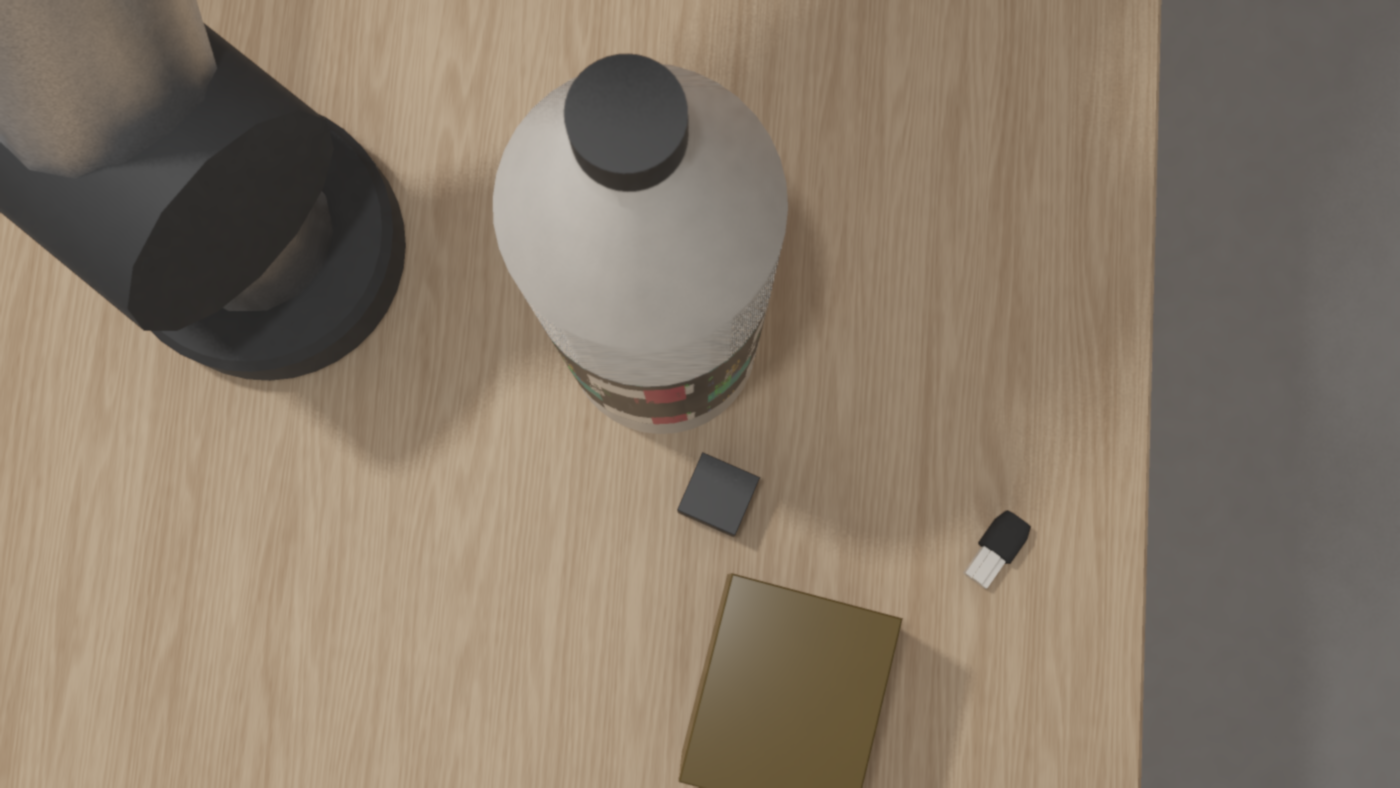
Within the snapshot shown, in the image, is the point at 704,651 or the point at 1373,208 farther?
the point at 1373,208

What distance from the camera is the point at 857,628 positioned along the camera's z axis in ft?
1.711

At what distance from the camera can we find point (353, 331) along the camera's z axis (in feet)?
1.995

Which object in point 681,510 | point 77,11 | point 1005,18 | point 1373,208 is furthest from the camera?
point 1373,208

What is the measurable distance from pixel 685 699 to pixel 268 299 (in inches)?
10.06

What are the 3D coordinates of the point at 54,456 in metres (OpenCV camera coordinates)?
(-0.299, 0.029, 0.626)

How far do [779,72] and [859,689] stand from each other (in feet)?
0.984

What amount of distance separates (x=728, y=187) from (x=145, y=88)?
0.580 ft

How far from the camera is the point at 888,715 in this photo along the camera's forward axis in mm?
609

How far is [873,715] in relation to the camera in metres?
0.517

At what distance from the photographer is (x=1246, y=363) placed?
1314 mm

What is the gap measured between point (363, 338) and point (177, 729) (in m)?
0.195

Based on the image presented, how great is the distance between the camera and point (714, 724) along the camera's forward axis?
0.517m

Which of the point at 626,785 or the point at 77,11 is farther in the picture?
the point at 626,785

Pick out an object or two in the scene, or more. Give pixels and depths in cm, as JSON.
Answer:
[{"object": "plug", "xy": [998, 547], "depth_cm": 60.5}, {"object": "bottle", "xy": [645, 236], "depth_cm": 35.7}]

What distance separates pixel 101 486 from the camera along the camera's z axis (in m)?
0.624

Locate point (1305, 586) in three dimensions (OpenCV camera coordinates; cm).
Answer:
(57.5, 18.3, 128.5)

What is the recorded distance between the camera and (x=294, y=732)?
1.996 feet
